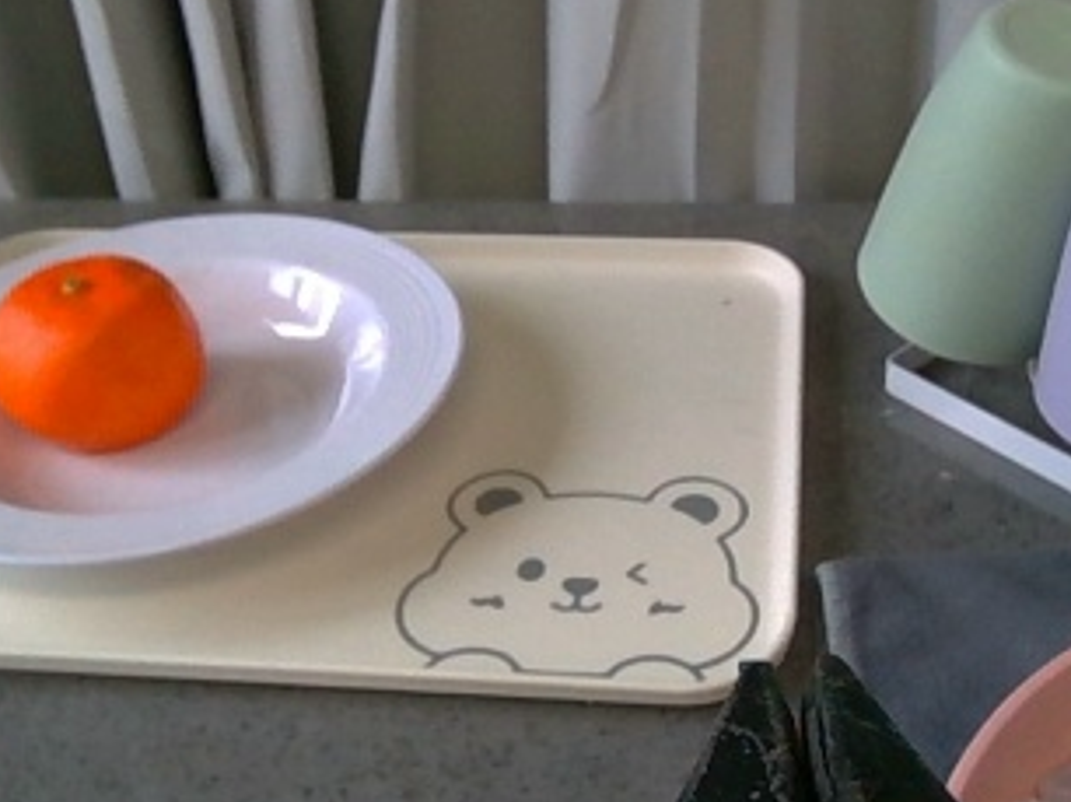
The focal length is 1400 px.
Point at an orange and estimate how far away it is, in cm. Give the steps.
Location: (96, 362)
Opposite edges: (60, 261), (122, 447)
Size in the image = √((122 − 60)² + (447 − 261)²) = 196 px
Actual size ≈ 7.2 cm
Depth = focal length × actual size ÷ size in the image = 1400 × 7.2 ÷ 196 = 51.4 cm
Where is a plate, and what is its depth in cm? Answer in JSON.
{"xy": [327, 327], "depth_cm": 55.8}
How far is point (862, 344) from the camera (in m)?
0.57
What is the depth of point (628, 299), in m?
0.60
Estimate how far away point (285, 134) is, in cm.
67.4
